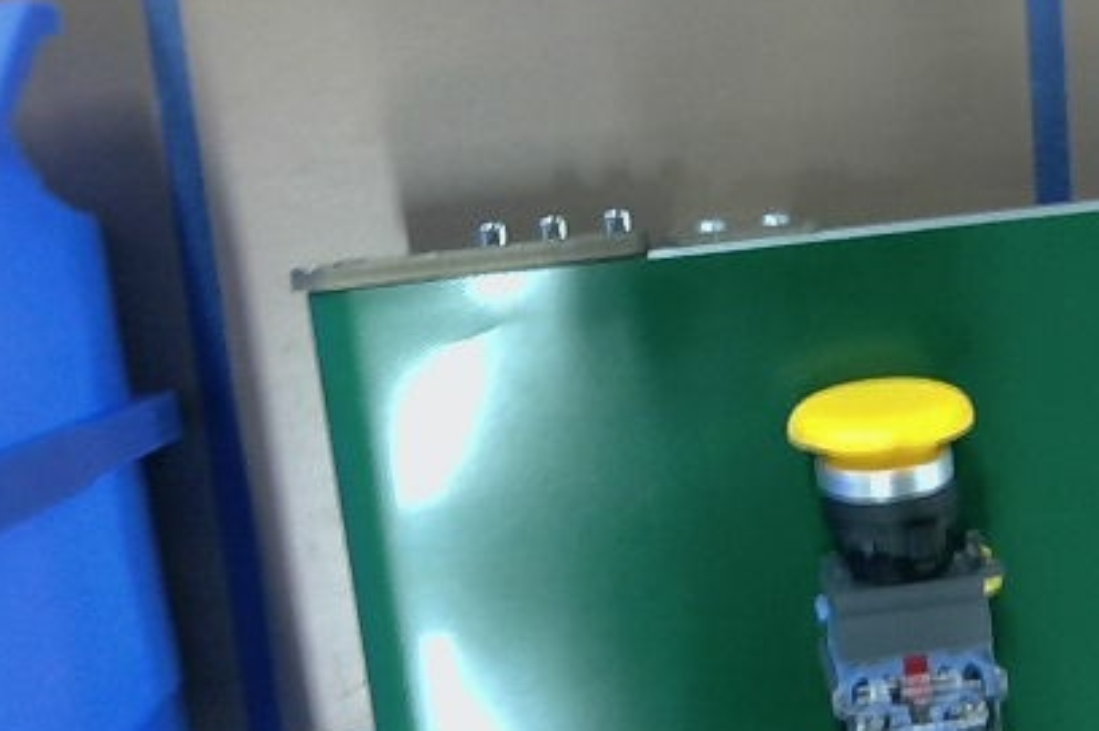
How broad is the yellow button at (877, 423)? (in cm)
2.0 cm.

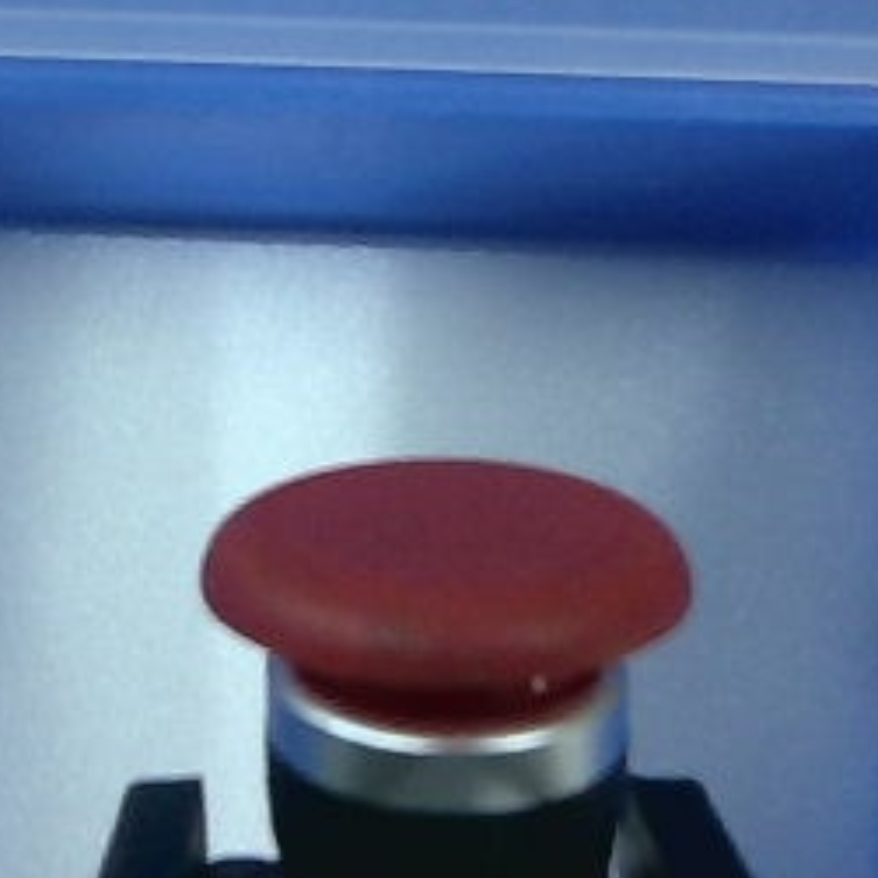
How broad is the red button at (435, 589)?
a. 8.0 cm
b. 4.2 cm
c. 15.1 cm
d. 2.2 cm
b

